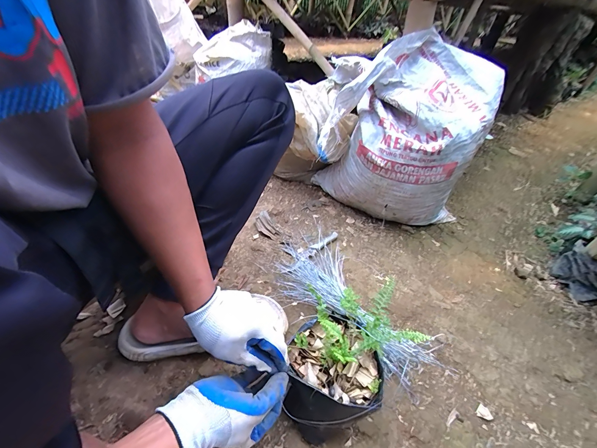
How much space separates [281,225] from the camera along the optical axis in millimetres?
813

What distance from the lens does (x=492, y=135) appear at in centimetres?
134.0

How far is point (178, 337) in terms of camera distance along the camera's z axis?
18.64 inches

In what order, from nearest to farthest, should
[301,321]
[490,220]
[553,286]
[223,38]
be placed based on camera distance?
[301,321] < [553,286] < [490,220] < [223,38]

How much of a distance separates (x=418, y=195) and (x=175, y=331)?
62.7 centimetres

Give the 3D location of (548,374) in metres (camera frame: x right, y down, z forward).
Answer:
(0.489, 0.294, 0.555)

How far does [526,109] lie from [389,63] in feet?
3.811

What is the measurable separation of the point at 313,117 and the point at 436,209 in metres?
0.437

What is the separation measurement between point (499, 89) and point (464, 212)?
370 mm

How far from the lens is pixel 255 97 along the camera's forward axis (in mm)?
448

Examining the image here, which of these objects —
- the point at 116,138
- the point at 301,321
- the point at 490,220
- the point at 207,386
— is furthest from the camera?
the point at 490,220

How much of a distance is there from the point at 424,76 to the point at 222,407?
791mm

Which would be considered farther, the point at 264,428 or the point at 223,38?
the point at 223,38

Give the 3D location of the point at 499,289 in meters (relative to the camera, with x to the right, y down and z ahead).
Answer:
(0.492, 0.160, 0.696)

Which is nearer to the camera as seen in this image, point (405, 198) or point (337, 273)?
point (337, 273)

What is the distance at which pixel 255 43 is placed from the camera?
1.075 meters

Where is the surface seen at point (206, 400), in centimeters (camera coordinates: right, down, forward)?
(-10.5, 20.3, 32.6)

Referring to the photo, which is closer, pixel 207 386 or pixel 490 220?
pixel 207 386

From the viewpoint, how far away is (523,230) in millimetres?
875

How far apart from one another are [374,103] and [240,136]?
416mm

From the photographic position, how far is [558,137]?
54.35 inches

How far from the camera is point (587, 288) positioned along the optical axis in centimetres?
67.8

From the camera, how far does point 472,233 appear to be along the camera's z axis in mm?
852
